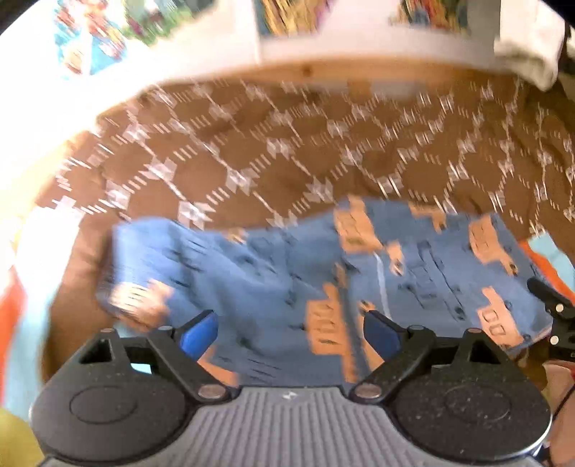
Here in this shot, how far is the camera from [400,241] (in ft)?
0.88

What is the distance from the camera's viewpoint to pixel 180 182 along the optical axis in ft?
0.91

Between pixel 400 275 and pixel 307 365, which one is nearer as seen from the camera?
pixel 307 365

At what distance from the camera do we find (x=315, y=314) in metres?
0.23

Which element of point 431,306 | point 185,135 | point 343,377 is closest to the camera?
point 343,377

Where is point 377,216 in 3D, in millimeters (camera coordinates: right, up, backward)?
(95, 36, -279)

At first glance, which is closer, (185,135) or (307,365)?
(307,365)

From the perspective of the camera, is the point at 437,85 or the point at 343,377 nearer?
the point at 343,377

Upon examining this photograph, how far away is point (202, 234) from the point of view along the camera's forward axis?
244 mm

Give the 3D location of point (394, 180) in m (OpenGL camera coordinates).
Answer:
(0.137, 0.092, -0.325)

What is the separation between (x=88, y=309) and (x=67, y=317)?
0.073 feet

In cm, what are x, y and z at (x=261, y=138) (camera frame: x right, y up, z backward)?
(-4.1, 15.4, -34.7)

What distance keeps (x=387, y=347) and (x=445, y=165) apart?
30.8 cm

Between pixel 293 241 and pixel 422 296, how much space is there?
0.13 metres

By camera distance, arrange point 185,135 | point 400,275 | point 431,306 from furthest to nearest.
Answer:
point 185,135 > point 400,275 > point 431,306

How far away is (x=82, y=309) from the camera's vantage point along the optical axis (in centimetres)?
16.5

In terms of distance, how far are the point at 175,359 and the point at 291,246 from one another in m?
0.19

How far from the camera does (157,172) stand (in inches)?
10.65

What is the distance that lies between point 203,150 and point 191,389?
0.31 metres

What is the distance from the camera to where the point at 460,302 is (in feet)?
0.68

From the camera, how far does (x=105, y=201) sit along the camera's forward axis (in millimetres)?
235

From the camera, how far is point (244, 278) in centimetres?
22.2

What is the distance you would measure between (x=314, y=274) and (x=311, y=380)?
10.5 centimetres
